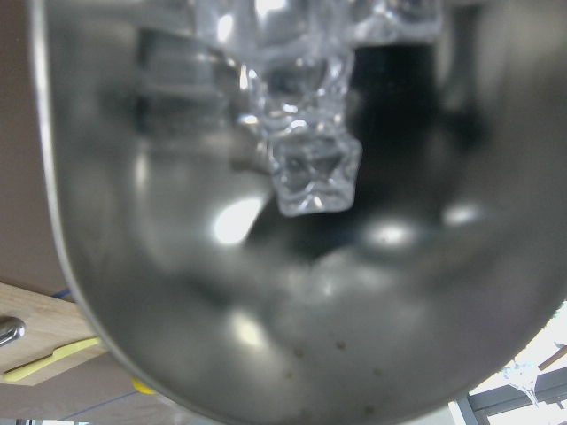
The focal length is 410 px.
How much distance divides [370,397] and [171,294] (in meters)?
0.101

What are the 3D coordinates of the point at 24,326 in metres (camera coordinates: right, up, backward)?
(-0.288, -0.128, -0.452)

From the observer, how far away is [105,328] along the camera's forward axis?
153mm

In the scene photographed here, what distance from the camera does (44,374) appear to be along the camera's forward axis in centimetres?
60.2

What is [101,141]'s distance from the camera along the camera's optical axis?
0.548 ft

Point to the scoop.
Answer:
(265,336)

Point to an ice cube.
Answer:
(314, 173)

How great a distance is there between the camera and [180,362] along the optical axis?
17.0 centimetres

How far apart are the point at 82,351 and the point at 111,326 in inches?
19.12

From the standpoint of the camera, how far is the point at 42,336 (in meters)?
0.504

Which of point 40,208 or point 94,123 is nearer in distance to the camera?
point 94,123

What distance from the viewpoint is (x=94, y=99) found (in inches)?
6.36

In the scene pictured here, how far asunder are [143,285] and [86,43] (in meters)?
0.097

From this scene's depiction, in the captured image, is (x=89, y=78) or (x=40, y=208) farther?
(x=40, y=208)

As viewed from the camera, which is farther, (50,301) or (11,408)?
(11,408)

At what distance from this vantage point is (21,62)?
0.241 metres

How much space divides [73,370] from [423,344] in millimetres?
654

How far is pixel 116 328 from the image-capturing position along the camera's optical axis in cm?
15.6

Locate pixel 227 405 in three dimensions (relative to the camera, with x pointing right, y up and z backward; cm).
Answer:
(-2.4, -8.1, -17.0)
